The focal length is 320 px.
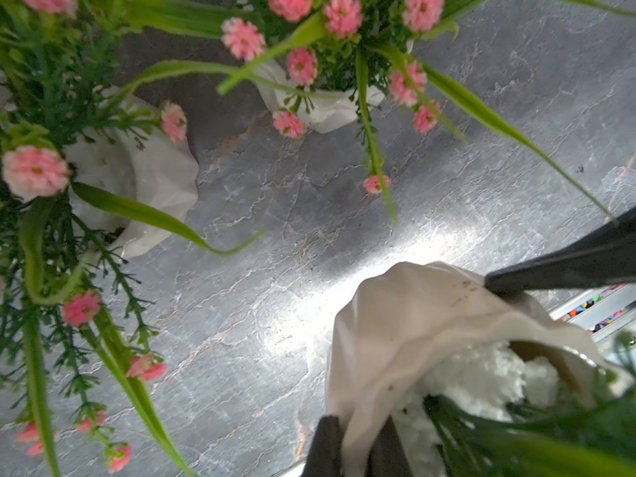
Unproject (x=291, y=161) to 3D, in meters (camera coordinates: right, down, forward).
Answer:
(-0.018, -0.053, 0.242)

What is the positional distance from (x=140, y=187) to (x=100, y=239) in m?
0.028

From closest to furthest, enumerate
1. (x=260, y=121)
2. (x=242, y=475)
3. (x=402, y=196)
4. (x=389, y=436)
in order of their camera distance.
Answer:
1. (x=389, y=436)
2. (x=260, y=121)
3. (x=402, y=196)
4. (x=242, y=475)

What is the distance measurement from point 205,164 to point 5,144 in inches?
5.92

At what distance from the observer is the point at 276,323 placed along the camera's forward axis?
261 mm

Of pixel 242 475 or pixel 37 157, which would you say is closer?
pixel 37 157

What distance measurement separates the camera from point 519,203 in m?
0.268

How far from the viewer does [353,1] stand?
8.5 cm

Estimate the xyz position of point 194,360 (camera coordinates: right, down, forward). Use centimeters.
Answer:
(-9.4, 8.9, 25.9)

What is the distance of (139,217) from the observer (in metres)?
0.126

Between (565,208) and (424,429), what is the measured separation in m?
0.283

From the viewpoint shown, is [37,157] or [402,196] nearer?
[37,157]

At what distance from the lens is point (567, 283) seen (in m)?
0.081

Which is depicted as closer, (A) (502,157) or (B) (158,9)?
(B) (158,9)

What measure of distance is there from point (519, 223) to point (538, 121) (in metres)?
0.080

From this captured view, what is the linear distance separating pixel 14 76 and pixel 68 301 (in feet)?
0.204

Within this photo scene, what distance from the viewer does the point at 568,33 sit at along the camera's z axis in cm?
24.8

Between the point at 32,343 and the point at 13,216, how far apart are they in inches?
1.57

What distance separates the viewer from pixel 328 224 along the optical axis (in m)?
0.253

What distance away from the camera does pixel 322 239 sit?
254 mm

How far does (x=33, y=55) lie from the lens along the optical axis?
3.70 inches

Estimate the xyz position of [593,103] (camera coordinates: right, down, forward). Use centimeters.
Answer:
(23.6, -10.8, 26.0)

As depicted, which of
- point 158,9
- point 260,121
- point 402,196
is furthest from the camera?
point 402,196
